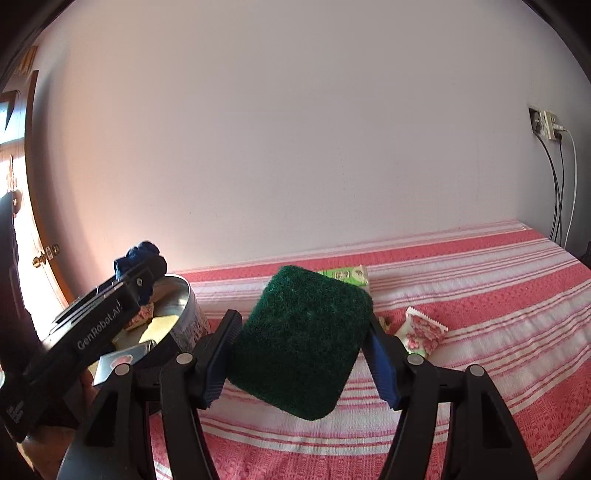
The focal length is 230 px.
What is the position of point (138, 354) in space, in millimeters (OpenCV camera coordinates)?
(-172, 109, 185)

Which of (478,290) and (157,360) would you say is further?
(478,290)

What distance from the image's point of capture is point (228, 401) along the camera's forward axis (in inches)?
7.23

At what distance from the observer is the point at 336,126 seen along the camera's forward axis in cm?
37.2

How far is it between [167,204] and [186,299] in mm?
267

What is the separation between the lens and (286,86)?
1.129 ft

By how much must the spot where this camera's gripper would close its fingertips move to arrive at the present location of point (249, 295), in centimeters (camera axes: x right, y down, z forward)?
(-8.2, 3.3, 24.1)

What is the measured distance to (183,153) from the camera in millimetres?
420

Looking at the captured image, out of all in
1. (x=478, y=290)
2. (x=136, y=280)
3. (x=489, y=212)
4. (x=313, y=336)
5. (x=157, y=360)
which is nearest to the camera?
(x=313, y=336)

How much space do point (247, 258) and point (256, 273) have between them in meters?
0.090

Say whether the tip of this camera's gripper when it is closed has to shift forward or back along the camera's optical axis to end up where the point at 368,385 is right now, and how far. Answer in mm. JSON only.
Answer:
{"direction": "forward", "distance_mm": 46}

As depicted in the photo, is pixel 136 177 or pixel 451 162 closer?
pixel 451 162

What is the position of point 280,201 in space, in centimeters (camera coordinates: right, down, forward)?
(-3.5, -10.5, 45.0)

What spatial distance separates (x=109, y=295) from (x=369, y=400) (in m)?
0.203

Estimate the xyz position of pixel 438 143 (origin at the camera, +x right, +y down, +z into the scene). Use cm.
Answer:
(28.2, -22.3, 35.5)

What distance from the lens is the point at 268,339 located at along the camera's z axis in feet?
0.298

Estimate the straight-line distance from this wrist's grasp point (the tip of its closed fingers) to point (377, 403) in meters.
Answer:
0.115

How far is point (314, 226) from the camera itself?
1.529 ft

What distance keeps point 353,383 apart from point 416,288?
16.8 centimetres

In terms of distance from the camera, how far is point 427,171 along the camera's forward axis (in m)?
0.384

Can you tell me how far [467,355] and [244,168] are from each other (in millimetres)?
468

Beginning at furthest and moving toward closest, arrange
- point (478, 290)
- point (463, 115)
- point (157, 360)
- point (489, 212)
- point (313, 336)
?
1. point (489, 212)
2. point (463, 115)
3. point (478, 290)
4. point (157, 360)
5. point (313, 336)

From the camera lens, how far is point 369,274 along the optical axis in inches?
13.62

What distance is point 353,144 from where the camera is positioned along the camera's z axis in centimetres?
38.4

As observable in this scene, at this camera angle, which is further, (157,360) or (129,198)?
(129,198)

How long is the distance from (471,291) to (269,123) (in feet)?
1.444

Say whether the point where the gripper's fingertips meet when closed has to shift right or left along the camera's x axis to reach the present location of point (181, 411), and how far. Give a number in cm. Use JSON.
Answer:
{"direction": "left", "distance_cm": 3.4}
